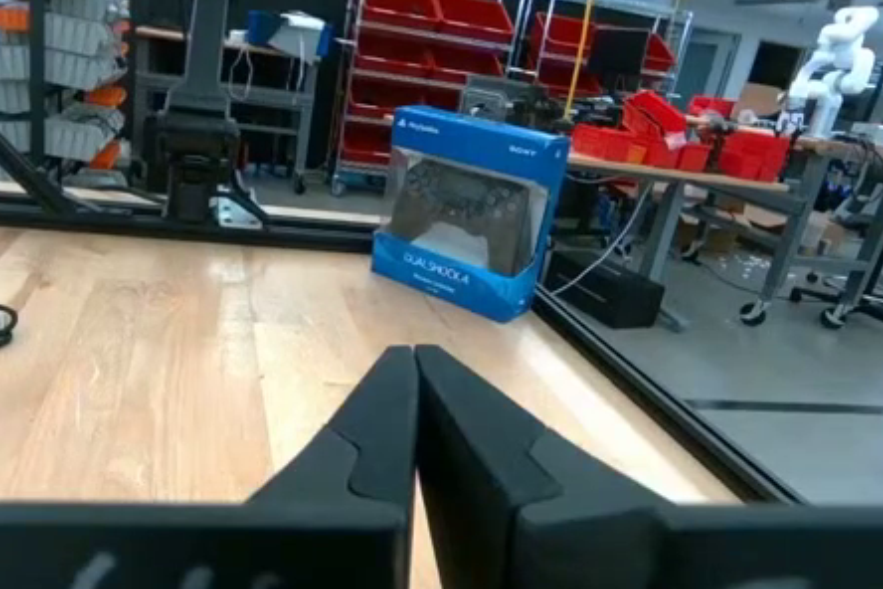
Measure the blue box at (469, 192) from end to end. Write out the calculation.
Physical size ≈ 17.7 cm
Endpoints: (446, 299), (485, 120)
Size in pixels = sqrt((485 - 446)^2 + (299 - 120)^2) = 183 px
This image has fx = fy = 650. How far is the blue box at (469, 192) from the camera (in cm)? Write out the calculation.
Distance from the camera = focal length * physical size / size in pixels = 650 * 17.7 / 183 = 62.9 cm
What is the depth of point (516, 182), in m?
0.59
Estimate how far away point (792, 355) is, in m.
2.48
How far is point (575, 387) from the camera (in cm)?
51.5
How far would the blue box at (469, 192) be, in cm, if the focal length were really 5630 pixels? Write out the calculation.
Distance from the camera = focal length * physical size / size in pixels = 5630 * 17.7 / 183 = 544.5 cm
